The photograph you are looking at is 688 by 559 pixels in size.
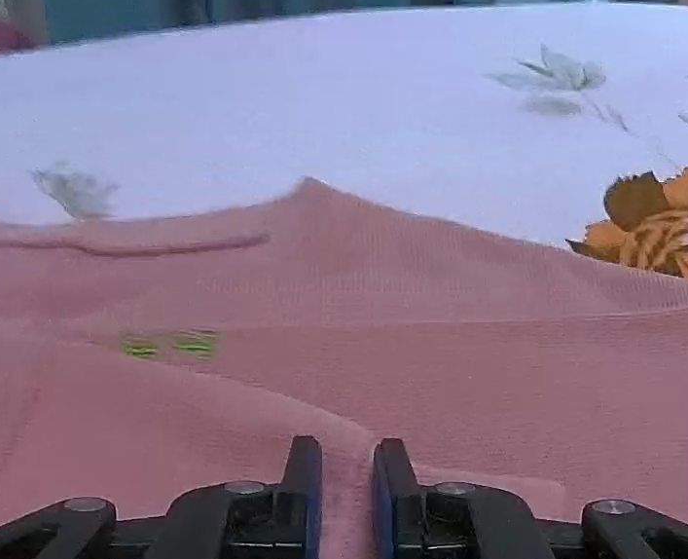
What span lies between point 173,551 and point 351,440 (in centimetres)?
10.4

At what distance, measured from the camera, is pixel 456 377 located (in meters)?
0.206

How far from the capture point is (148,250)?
0.260 metres

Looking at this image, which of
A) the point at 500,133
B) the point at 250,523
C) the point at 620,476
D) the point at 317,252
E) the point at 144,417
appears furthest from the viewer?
the point at 500,133

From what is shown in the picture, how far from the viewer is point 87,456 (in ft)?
0.618

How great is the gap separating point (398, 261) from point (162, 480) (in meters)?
0.110

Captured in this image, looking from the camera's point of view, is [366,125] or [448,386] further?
[366,125]

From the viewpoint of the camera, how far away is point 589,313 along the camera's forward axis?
0.730 ft

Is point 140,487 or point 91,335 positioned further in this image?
point 91,335

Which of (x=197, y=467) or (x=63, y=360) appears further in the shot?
(x=63, y=360)

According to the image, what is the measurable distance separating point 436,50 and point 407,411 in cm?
23.3

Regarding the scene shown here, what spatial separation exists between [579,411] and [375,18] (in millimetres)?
286

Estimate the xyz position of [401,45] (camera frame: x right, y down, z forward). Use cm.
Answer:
(3.0, -12.5, 37.3)

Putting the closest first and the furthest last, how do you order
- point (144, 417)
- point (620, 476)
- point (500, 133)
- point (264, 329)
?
point (620, 476), point (144, 417), point (264, 329), point (500, 133)

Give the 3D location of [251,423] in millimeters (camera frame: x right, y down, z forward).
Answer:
(-25, 39, 194)

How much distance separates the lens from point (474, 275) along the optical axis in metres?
0.239

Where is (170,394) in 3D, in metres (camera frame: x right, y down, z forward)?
(-0.050, 0.033, 0.204)

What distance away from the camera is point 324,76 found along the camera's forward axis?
1.170 ft

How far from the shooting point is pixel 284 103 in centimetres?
34.1

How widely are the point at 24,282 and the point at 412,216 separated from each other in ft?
0.478

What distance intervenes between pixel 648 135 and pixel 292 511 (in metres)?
0.265

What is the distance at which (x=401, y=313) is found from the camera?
0.745 ft

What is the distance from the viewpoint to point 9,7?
1278 millimetres
